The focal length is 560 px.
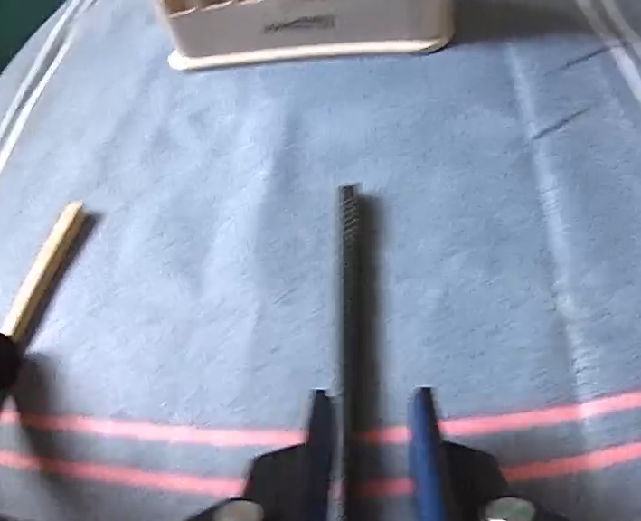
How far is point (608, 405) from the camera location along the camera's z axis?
5.14 inches

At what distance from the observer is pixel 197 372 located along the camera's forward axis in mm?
162

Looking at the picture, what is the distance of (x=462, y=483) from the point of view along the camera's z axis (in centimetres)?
9.0

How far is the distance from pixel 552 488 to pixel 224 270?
0.394 ft

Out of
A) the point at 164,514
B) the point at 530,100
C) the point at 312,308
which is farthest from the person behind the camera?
the point at 530,100

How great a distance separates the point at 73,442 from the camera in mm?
154

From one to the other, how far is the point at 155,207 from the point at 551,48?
18.1cm

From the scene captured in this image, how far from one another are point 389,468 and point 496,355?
0.044 m

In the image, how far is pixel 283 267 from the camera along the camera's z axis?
0.179m

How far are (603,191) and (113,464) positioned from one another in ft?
0.592

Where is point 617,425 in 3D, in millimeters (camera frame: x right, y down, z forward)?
(77, 44, 127)

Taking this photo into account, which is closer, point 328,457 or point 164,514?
point 328,457

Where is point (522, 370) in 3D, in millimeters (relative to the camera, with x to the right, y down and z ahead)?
(55, 30, 143)

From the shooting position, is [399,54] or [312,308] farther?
[399,54]

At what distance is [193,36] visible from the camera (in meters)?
0.248

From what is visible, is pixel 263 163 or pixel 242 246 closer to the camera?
pixel 242 246

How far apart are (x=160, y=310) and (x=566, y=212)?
137 mm

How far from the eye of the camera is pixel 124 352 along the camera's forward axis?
0.560ft

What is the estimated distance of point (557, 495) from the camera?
0.121 metres

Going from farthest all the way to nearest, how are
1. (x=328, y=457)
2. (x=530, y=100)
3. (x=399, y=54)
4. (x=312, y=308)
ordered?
(x=399, y=54) → (x=530, y=100) → (x=312, y=308) → (x=328, y=457)

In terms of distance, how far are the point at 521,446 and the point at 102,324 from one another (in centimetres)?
13.7

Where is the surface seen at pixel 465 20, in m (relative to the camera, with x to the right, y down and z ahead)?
(0.067, -0.115, 0.241)

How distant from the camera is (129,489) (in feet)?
0.469
